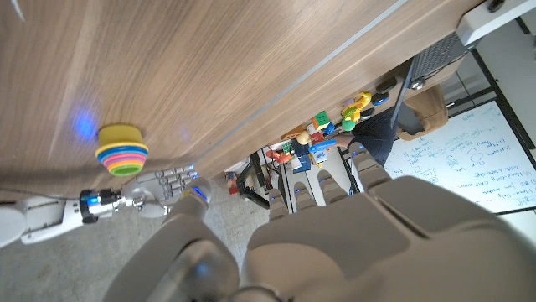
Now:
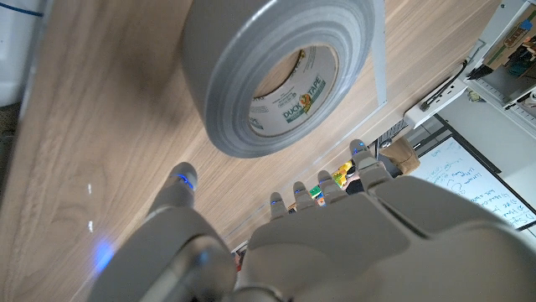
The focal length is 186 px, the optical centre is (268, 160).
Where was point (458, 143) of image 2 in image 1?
[499, 109]
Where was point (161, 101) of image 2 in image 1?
out of view
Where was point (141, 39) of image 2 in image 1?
out of view
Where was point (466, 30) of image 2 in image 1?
out of view
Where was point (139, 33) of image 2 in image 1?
out of view
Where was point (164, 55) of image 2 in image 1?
out of view
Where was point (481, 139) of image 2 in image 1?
[530, 110]
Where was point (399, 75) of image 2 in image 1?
out of view
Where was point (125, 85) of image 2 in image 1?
out of view
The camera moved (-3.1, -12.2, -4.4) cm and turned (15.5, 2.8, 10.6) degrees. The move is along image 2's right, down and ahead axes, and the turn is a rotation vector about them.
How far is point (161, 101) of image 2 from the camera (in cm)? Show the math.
In image 1: out of view, so can't triangulate
Estimated depth ≈ 14.4 cm
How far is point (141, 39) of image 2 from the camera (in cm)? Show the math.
In image 1: out of view, so can't triangulate
Estimated depth ≈ 10.9 cm
